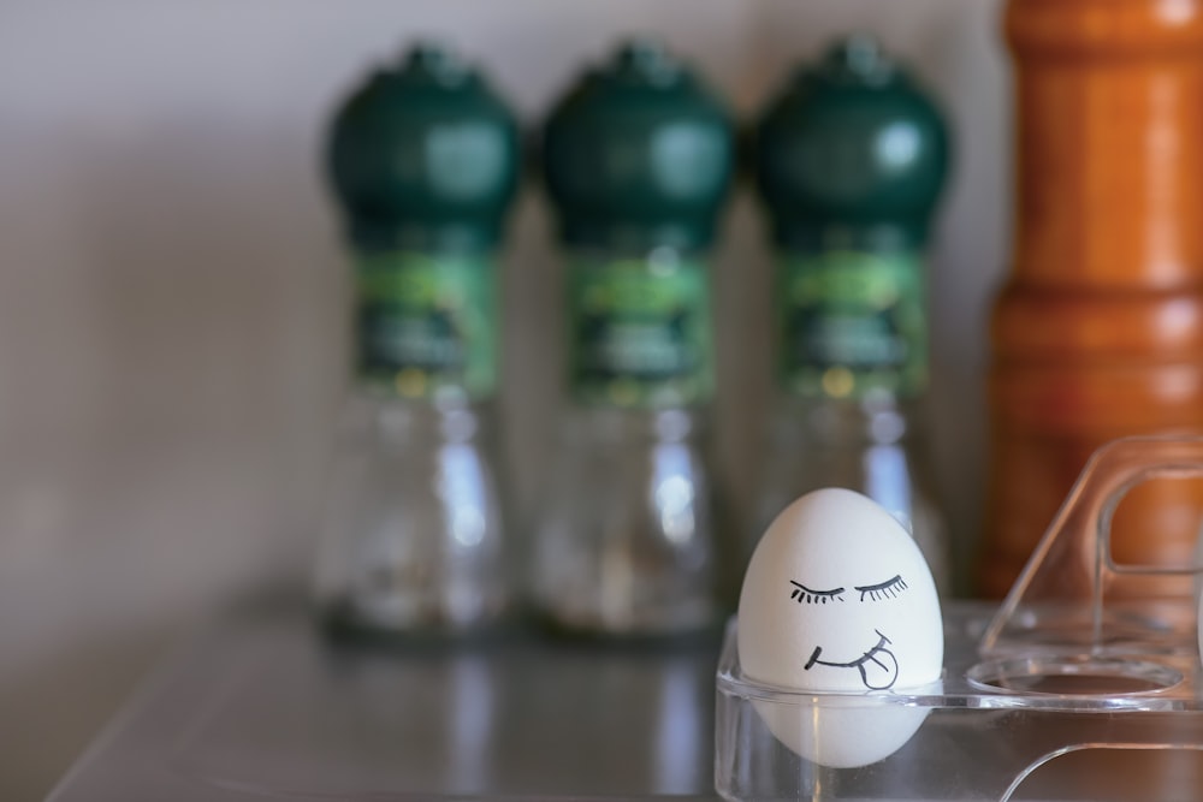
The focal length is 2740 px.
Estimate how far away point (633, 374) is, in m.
0.858
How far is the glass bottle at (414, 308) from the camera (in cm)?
86.1
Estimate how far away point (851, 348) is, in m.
0.847
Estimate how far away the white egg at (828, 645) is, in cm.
67.6
